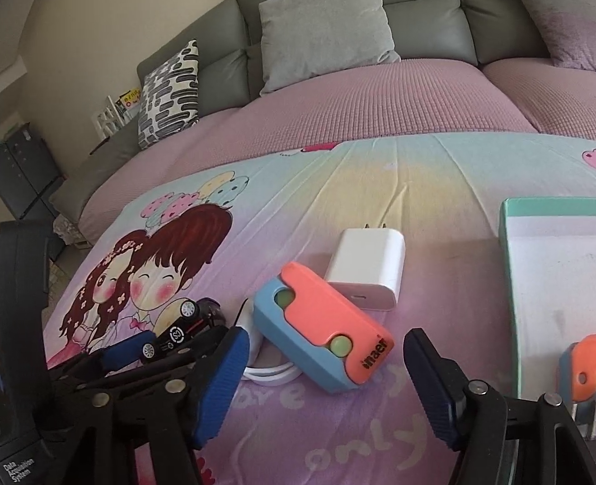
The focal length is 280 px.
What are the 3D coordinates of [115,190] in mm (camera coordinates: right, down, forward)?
(-649, -189, 819)

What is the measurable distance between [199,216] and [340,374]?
255 mm

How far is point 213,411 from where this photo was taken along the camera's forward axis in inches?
2.82

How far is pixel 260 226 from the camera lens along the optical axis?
0.818 feet

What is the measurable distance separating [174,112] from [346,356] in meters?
1.092

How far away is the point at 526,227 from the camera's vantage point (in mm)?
127

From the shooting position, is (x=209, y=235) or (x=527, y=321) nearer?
(x=527, y=321)

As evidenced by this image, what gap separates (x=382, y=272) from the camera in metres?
0.140

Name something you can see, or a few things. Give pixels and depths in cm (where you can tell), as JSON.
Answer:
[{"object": "teal-rimmed white tray", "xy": [590, 264]}, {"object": "orange-and-blue gadget", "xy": [323, 326], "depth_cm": 12.6}, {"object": "patterned pillow", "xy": [169, 91], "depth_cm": 88.7}, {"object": "white charger", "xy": [371, 268], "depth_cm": 14.5}]

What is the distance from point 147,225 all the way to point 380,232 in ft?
1.112

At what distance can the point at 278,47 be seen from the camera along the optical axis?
2.171ft

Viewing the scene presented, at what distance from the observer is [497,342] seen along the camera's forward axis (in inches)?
4.20

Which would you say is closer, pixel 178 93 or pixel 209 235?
pixel 209 235

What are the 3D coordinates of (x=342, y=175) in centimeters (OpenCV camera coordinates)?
(4.2, -6.4, 25.7)

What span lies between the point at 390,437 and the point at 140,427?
10.6cm

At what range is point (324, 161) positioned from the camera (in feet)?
0.963

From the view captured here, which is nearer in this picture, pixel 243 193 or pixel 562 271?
pixel 562 271

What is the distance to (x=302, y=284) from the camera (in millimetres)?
140
